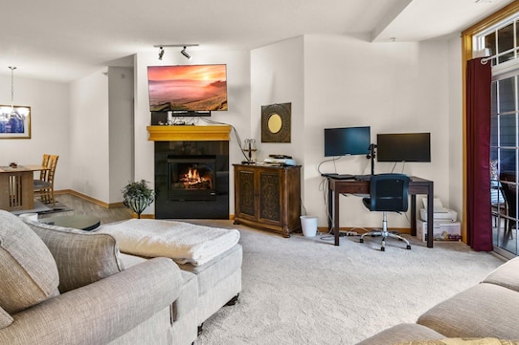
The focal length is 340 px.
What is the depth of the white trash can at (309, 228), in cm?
426.2
